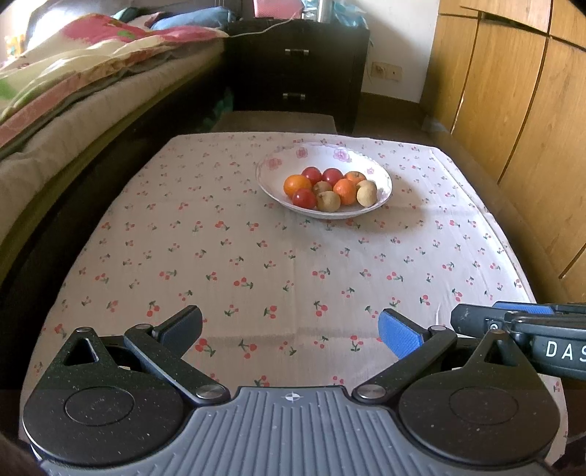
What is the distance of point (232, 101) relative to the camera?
3.307ft

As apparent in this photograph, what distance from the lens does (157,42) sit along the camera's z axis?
0.447m

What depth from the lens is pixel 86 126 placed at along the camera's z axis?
0.279 m

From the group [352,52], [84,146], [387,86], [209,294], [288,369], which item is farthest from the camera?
[387,86]

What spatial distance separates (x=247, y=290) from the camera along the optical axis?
0.871 ft

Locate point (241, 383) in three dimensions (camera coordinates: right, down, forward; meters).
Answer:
(-0.041, 0.110, 0.201)

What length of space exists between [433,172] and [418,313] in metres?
0.316

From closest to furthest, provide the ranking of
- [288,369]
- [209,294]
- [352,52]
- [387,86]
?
[288,369], [209,294], [352,52], [387,86]

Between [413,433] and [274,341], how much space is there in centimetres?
19.6

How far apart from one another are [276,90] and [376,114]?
0.663 metres

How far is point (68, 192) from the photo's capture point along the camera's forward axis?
27.1 centimetres

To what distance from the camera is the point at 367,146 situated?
1.643 feet

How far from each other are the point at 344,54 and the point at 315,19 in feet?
0.700

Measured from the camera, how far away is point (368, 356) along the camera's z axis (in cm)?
22.2

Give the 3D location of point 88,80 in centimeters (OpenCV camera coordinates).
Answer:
(-32.5, -26.8, 28.4)

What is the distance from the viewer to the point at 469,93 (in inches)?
33.34

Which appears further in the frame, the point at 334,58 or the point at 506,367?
the point at 334,58

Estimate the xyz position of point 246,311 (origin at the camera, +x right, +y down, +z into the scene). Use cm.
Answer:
(-4.2, 6.0, 24.9)

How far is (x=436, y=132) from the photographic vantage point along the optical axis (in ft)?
3.910

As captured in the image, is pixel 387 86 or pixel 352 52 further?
pixel 387 86

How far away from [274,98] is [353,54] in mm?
388

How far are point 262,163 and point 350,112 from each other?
89.7 cm

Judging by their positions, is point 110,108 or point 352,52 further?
point 352,52
